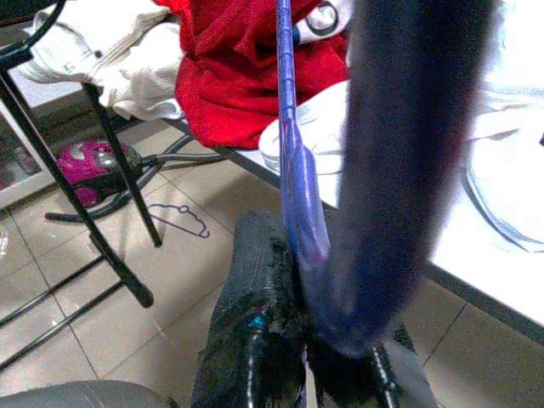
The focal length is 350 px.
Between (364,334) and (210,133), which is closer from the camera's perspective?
(364,334)

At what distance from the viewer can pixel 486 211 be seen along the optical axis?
0.226 m

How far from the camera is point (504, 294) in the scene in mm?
203

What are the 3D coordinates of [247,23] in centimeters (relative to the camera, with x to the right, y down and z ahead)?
(-2.2, -15.3, 29.2)

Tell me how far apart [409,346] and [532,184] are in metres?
0.208

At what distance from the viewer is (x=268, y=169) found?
0.972 feet

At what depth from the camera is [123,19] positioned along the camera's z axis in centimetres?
47.6

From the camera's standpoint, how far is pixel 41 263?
116.8cm

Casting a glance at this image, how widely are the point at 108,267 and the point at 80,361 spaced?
0.308m

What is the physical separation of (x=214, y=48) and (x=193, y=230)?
37.55 inches

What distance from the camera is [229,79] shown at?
34.2 cm

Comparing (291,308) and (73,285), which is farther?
(73,285)

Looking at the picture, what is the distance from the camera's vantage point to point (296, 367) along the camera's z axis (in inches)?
2.38

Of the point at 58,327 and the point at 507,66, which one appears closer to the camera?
the point at 507,66

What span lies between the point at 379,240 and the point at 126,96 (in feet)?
1.373

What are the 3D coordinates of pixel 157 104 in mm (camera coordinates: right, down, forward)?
(-141, -116, 414)

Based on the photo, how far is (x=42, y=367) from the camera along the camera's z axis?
2.961 feet

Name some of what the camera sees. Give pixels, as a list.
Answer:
- hanger wire (293,169)
